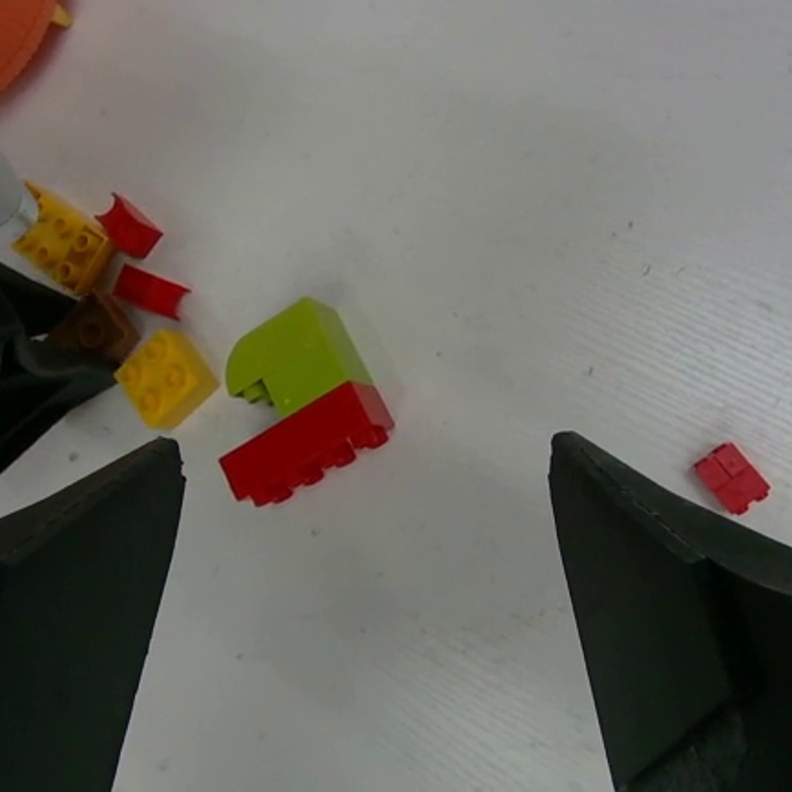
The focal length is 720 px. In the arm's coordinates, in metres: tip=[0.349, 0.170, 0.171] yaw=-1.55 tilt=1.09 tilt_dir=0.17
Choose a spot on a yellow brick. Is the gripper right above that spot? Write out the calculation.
Yellow brick: at (165, 380)
Going straight down, the gripper lands at: (485, 475)
Gap right in the image ≈ -0.133 m
Gap up in the image ≈ 0.043 m
Image right, in the arm's axes = (cos(yaw), sin(yaw)) = (cos(-1.55), sin(-1.55)) = (0.021, -1.000)
Image up, in the arm's axes = (-sin(yaw), cos(yaw)) = (1.000, 0.021)
Move = gap right * image right + gap up * image up = -0.133 * (0.021, -1.000) + 0.043 * (1.000, 0.021) = (0.040, 0.134) m
Target = tip + move = (0.349, 0.170) + (0.040, 0.134) = (0.389, 0.304) m
Distance to move = sqrt(0.040^2 + 0.134^2) = 0.140 m
Lined up (within 0.02 m)? 0.140 >= 0.02, so no
